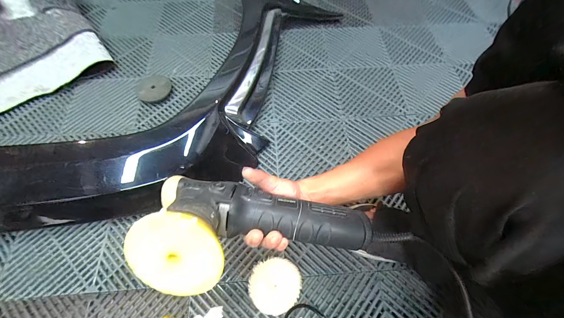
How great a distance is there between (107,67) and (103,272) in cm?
59.5

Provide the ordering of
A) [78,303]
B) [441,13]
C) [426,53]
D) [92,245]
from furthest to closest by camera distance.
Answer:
[441,13]
[426,53]
[92,245]
[78,303]

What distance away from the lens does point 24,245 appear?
1.728 feet

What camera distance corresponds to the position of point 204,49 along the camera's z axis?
798mm

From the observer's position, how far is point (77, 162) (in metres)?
0.47

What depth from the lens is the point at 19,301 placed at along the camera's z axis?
0.48 m

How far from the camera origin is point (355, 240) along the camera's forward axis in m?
0.34

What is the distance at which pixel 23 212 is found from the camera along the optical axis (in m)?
0.45

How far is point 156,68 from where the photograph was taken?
29.98 inches

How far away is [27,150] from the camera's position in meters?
0.46

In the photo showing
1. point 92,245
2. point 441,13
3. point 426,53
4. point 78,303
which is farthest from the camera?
point 441,13

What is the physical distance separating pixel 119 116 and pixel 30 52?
322 mm

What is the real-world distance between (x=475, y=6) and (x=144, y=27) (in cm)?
122.3

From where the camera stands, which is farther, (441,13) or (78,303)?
(441,13)

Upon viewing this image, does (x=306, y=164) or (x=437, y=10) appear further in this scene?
(x=437, y=10)

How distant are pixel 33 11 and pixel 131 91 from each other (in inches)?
13.80

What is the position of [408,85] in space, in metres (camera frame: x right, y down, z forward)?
(0.392, -0.228, 0.738)

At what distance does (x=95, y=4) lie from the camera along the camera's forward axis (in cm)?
90.8

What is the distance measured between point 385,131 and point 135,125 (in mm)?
704

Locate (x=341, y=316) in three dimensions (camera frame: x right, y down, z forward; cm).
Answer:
(12.0, 31.6, 47.9)

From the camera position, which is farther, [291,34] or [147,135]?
[291,34]

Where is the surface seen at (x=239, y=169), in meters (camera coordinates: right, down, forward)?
(-0.107, 0.027, 0.606)

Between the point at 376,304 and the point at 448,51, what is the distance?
803 millimetres
